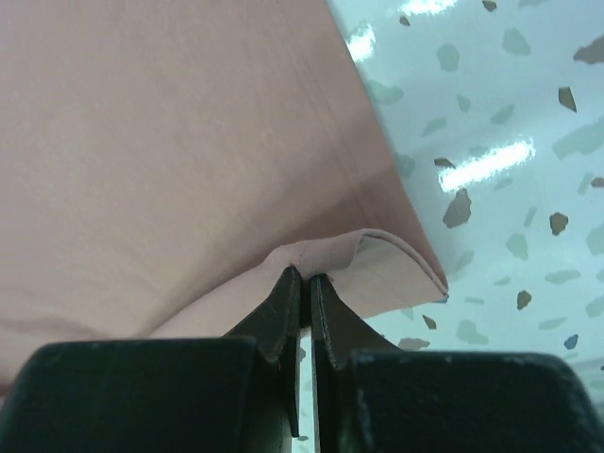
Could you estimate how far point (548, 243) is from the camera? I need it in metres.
0.192

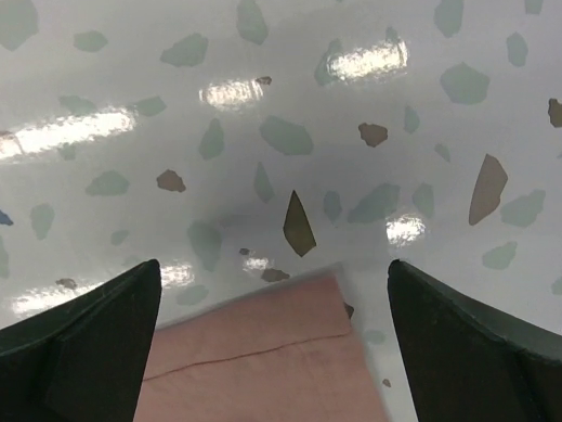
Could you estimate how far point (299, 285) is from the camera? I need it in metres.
0.177

